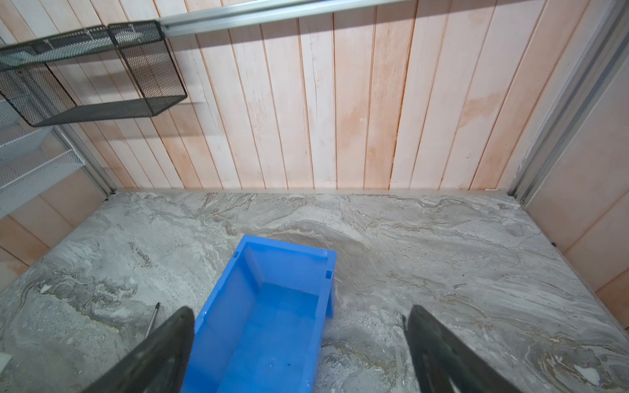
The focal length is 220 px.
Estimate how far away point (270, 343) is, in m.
0.335
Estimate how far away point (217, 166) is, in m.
0.636
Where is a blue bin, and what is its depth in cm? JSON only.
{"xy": [267, 308], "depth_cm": 37.3}
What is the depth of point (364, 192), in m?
0.571
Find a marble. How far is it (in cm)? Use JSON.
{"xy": [457, 254], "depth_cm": 40.1}
